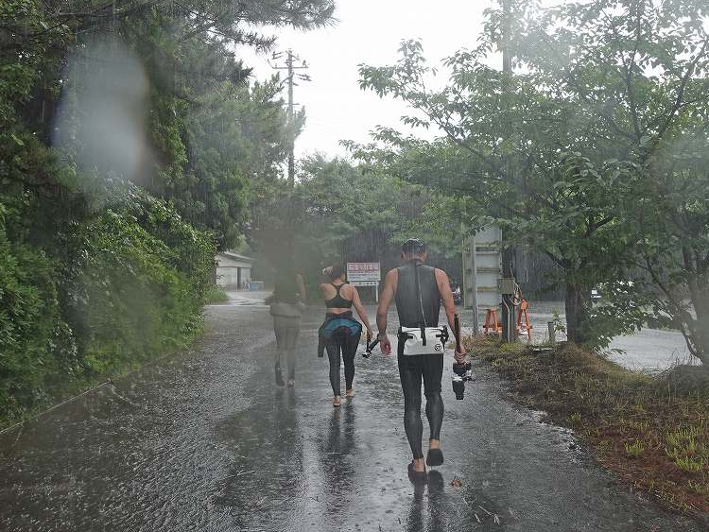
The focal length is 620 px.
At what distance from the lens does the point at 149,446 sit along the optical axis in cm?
552

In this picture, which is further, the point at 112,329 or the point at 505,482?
the point at 112,329

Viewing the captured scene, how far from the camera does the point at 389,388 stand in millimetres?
8346

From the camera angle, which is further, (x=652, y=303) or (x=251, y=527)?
(x=652, y=303)

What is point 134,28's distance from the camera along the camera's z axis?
22.0ft

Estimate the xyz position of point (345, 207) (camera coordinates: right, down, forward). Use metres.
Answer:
(-0.46, -2.99, 31.67)

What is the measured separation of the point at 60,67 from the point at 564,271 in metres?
6.25

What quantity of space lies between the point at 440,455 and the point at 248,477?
1.47 metres

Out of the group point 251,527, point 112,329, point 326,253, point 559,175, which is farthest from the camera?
point 326,253

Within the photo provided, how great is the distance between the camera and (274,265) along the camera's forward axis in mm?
9439

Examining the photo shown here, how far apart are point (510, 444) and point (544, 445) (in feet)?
0.95

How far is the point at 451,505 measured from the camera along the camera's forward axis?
13.2 ft

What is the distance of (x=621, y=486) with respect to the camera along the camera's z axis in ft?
14.2

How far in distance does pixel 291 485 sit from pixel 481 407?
3221mm

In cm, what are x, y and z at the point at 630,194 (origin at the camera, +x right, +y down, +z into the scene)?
(259, -68, 584)

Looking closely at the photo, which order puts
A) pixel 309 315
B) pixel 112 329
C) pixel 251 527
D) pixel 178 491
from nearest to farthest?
pixel 251 527, pixel 178 491, pixel 112 329, pixel 309 315

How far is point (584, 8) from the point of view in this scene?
6687 mm

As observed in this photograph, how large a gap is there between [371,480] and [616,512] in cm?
165

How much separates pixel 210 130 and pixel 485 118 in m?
10.6

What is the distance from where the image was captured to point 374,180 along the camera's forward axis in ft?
109

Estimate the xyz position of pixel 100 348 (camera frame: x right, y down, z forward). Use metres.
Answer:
(-3.49, 1.13, 8.55)

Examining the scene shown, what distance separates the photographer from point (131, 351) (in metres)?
9.65

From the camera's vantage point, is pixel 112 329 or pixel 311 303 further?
pixel 311 303
